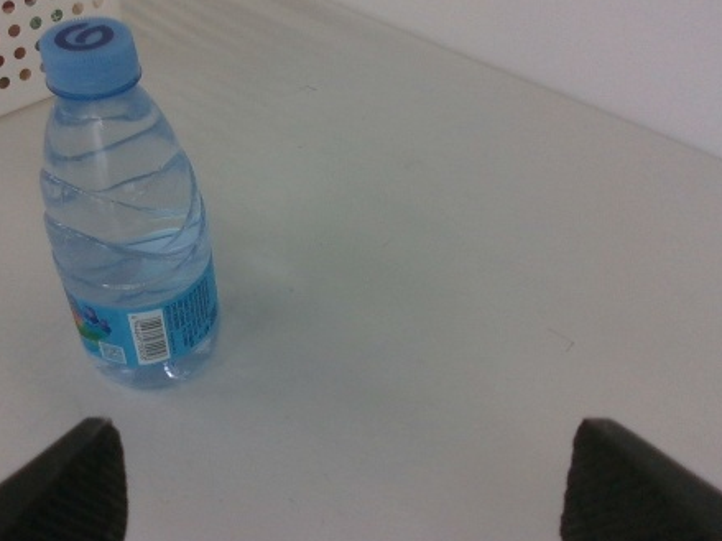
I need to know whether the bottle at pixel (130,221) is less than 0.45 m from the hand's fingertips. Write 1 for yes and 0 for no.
1
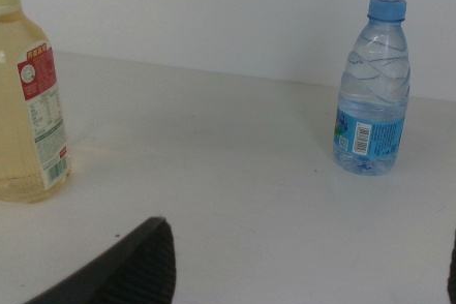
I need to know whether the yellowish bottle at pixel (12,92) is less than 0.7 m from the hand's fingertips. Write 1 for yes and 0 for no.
1
